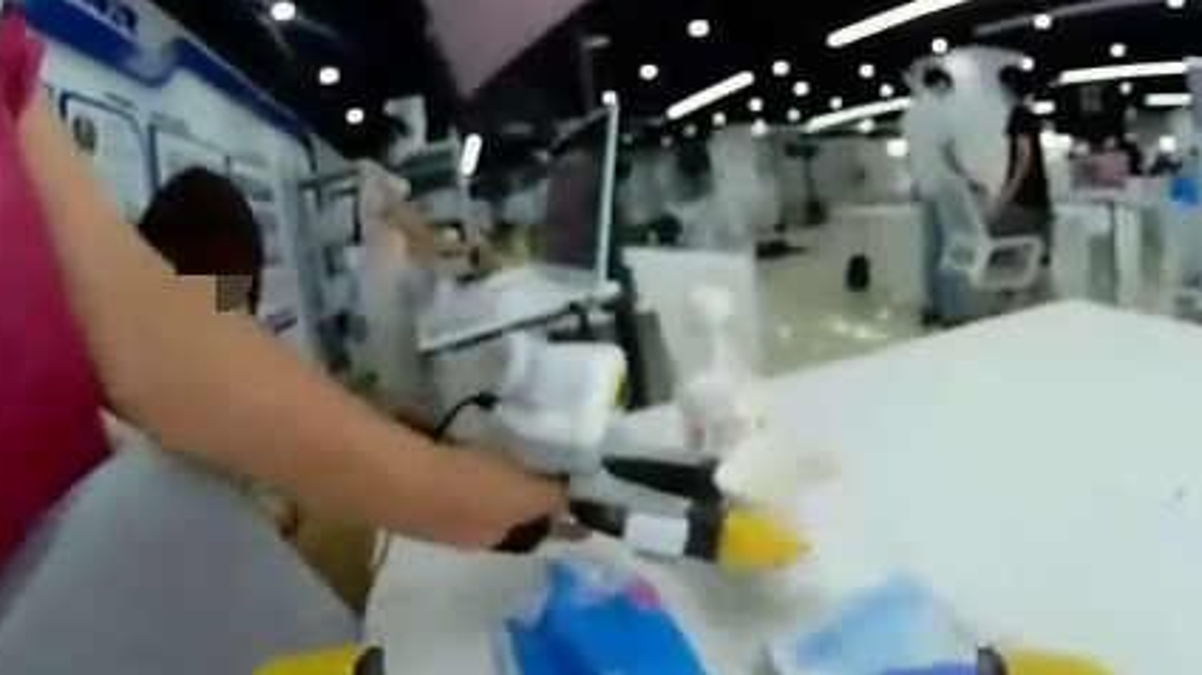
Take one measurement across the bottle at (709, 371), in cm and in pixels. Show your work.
Physical size ≈ 5.0 cm
Edges: (681, 375), (751, 366)
Size in pixels = sqrt((751 - 681)^2 + (375 - 366)^2) = 71 px
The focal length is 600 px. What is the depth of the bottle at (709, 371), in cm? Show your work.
Depth = focal length * physical size / size in pixels = 600 * 5.0 / 71 = 42.3 cm
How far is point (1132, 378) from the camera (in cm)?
58.6
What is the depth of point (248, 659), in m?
0.267
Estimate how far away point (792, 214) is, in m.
5.195
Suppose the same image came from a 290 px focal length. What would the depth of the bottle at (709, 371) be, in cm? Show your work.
Depth = focal length * physical size / size in pixels = 290 * 5.0 / 71 = 20.4 cm
